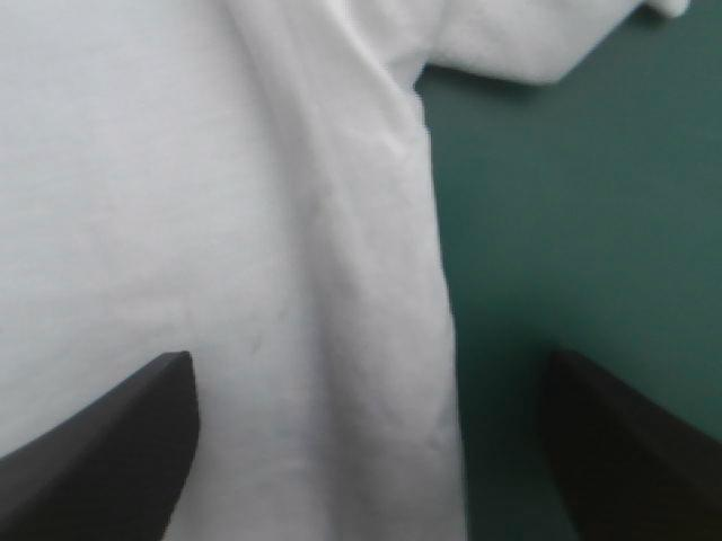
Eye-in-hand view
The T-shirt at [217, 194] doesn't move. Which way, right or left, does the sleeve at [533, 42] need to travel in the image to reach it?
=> left
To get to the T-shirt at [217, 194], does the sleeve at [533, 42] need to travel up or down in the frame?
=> down
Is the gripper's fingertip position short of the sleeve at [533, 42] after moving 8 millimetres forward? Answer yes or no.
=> yes
